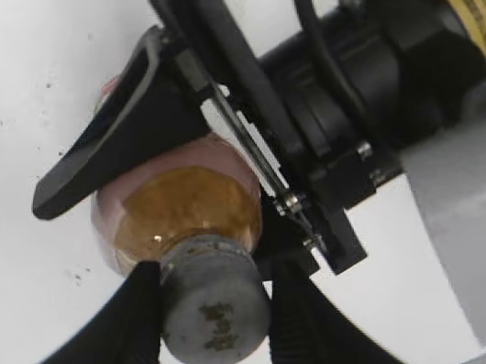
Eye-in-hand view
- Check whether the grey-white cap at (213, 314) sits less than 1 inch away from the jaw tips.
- Yes.
